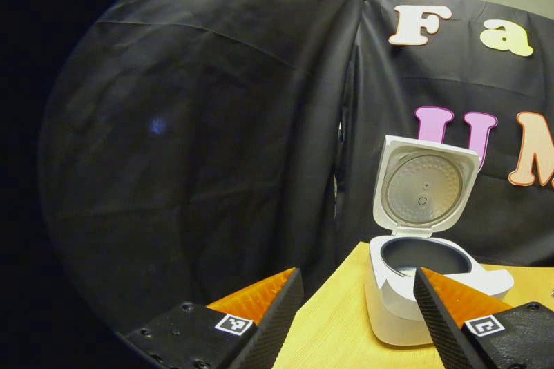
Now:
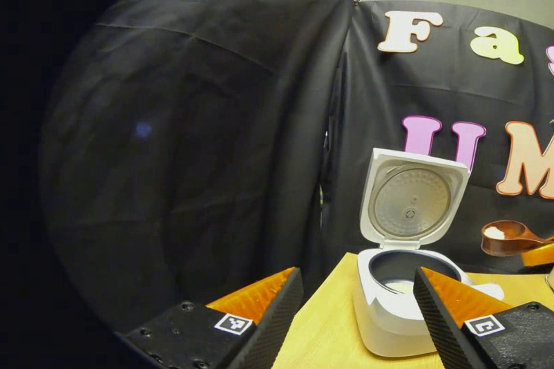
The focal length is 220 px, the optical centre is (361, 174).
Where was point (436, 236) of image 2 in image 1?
[448, 224]
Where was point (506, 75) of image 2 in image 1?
[516, 67]
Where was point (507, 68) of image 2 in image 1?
[517, 60]
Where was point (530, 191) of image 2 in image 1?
[542, 181]
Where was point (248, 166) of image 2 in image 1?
[264, 155]
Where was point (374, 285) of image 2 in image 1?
[386, 270]
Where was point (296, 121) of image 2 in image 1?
[311, 112]
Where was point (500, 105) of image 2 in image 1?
[511, 96]
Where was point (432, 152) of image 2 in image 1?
[444, 141]
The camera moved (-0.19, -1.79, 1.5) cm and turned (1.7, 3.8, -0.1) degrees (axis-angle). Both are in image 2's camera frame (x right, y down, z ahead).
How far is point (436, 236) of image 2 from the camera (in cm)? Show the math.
In image 1: (448, 224)
Lens distortion: too large to triangulate
Depth: about 50.5 cm
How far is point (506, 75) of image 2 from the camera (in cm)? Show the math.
In image 1: (516, 67)
Lens distortion: too large to triangulate
Depth: about 64.7 cm
